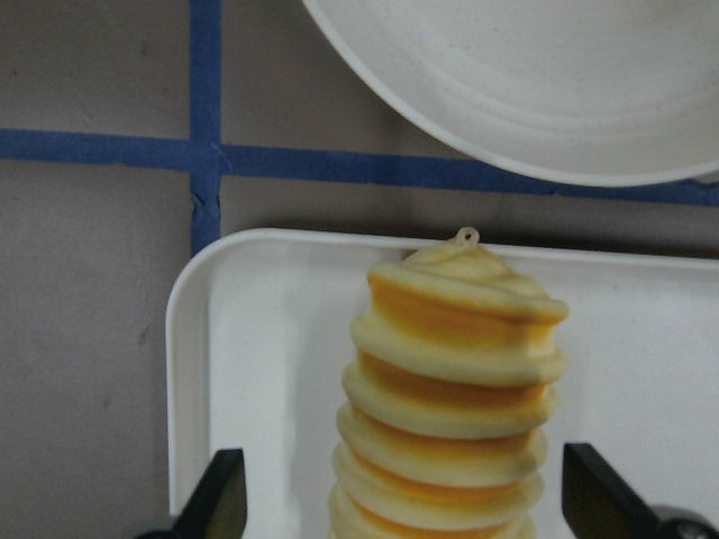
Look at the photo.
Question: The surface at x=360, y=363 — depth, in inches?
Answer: It's roughly 5.9 in from the lens.

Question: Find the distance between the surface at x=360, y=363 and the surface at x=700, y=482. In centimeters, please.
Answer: Estimated: 14.1 cm.

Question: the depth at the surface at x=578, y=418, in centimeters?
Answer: It's about 18.6 cm away.

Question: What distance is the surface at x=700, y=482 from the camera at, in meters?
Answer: That's 0.191 m.

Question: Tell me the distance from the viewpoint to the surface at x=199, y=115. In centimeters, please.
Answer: It's about 16.7 cm away.

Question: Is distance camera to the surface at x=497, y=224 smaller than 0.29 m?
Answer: yep

